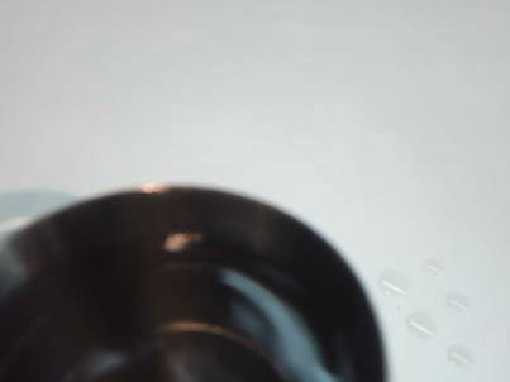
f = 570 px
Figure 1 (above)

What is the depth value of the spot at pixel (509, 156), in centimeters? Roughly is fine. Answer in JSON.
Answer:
{"value_cm": 25}
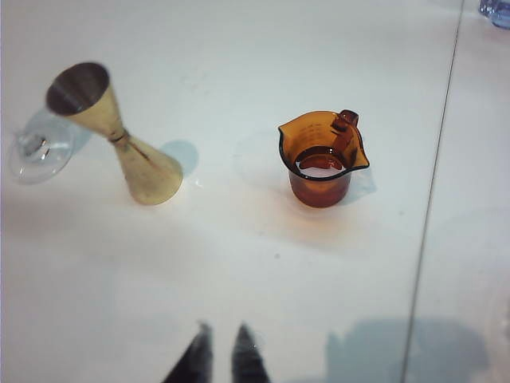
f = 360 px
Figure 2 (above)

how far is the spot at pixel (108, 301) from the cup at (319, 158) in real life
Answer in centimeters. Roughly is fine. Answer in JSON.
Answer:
{"value_cm": 21}
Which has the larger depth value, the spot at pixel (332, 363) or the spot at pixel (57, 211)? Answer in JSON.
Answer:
{"value": "spot at pixel (57, 211)"}
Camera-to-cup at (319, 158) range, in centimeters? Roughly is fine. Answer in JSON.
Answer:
{"value_cm": 31}
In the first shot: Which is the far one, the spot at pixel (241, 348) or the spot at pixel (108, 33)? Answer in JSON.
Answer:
{"value": "spot at pixel (108, 33)"}
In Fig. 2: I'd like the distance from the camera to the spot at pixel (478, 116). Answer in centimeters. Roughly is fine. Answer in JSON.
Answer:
{"value_cm": 32}
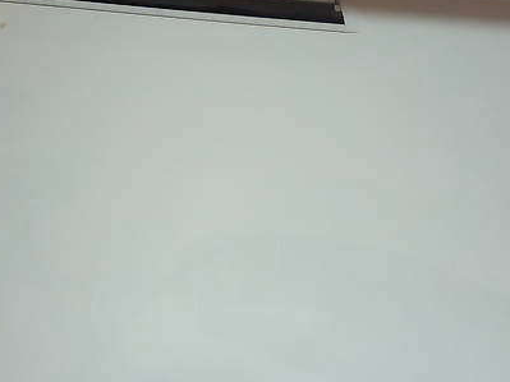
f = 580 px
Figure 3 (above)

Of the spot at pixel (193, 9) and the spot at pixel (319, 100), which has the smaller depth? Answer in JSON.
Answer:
{"value": "spot at pixel (319, 100)"}
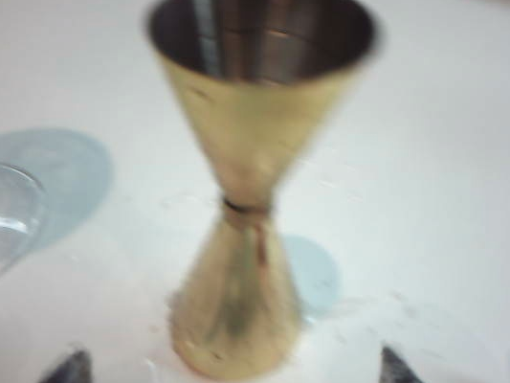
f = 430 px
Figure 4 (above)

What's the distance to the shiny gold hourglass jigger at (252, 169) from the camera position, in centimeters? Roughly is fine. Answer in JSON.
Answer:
{"value_cm": 9}
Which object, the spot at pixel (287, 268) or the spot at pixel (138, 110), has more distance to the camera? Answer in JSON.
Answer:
{"value": "spot at pixel (138, 110)"}
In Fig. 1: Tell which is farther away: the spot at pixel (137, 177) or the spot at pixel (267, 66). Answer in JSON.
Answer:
{"value": "spot at pixel (267, 66)"}
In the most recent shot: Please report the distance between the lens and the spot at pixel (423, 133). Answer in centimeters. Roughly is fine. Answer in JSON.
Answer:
{"value_cm": 25}
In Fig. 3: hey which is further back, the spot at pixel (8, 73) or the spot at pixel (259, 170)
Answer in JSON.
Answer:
{"value": "spot at pixel (8, 73)"}
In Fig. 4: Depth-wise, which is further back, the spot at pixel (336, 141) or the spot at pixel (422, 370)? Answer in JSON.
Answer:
{"value": "spot at pixel (336, 141)"}
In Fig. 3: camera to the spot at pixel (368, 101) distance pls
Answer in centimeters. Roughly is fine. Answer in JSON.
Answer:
{"value_cm": 42}
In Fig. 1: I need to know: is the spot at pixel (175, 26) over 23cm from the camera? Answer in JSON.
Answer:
{"value": true}
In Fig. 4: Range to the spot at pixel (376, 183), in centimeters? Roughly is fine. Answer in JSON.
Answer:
{"value_cm": 22}
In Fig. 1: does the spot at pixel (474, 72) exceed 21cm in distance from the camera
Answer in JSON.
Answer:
{"value": true}
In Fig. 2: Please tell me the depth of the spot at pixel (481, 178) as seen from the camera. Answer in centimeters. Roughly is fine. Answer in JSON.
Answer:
{"value_cm": 30}
